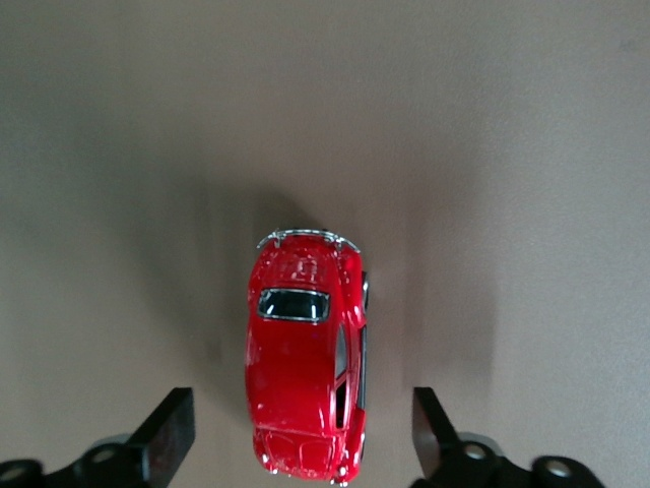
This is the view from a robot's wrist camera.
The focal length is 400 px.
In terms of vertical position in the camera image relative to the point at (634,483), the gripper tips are further up.
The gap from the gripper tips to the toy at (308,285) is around 6 centimetres.
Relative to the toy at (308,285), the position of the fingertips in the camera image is lower.
